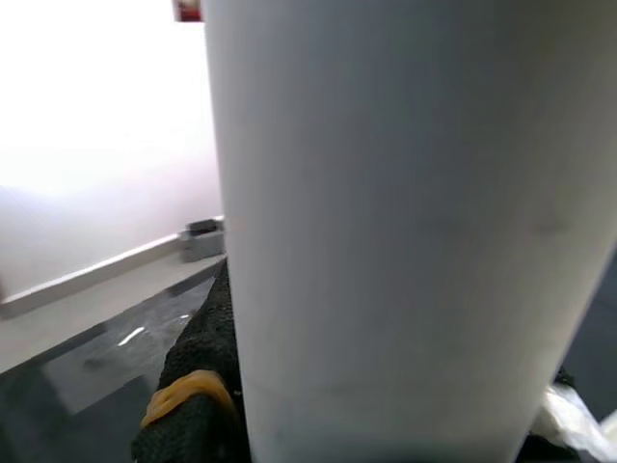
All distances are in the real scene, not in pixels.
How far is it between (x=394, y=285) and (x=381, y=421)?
1.10 inches

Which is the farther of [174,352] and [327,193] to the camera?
[174,352]

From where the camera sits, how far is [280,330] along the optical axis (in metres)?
0.060

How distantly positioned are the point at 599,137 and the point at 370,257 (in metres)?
0.026

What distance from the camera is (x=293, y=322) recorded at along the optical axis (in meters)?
0.058

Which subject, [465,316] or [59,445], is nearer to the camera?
[465,316]

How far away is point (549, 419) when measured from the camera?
6.6cm

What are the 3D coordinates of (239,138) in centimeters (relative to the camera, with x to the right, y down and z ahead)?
(-0.9, -1.1, 5.0)

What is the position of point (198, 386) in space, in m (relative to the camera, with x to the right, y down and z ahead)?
(-0.019, 0.027, 0.065)

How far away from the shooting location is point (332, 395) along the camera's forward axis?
6.2 cm

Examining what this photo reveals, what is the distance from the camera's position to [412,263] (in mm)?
46

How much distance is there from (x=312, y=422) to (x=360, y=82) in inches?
2.09

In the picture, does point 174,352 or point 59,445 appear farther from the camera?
point 59,445

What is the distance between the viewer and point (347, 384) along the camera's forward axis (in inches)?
2.37

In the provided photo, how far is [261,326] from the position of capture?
0.202 feet

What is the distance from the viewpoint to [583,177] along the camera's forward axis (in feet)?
0.128

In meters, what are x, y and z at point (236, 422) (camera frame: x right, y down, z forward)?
(-0.013, 0.035, 0.069)

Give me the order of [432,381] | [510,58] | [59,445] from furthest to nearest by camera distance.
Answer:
[59,445] → [432,381] → [510,58]

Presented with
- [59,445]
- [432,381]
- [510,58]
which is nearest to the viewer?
[510,58]

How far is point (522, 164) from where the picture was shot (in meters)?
0.038

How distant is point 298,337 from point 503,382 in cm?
3.0
